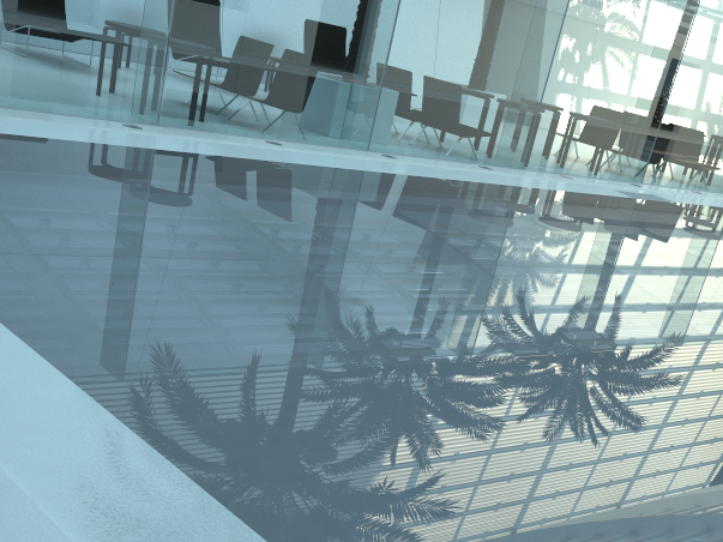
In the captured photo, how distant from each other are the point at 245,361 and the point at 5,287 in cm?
121

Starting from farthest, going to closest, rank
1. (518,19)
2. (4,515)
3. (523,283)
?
(518,19) → (523,283) → (4,515)

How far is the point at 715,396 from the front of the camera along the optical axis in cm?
577

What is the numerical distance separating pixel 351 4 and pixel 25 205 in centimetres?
623

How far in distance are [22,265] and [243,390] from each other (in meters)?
1.67

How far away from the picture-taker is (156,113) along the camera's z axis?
424 inches

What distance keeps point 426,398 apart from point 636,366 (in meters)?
1.88

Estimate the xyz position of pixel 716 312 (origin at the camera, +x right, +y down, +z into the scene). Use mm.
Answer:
(2726, 324, 8152)

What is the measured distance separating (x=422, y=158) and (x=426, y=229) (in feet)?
14.9

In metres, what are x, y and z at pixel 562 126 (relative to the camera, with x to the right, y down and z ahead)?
(2.74, -1.91, 14.90)

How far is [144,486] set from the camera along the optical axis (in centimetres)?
320

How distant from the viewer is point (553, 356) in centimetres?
583

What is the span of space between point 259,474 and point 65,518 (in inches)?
31.4

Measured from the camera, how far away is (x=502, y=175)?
1365 cm

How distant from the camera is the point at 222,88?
11.2 m

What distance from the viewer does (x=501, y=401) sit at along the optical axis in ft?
15.9

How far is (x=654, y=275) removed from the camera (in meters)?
9.15

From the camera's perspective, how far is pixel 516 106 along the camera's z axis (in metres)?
14.2

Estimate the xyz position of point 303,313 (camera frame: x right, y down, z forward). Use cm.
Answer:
(-30, 23, 557)

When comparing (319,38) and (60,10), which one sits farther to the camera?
(319,38)

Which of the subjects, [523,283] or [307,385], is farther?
[523,283]

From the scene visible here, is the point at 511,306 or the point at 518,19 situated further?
the point at 518,19

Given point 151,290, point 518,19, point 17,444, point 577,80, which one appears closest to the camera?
point 17,444
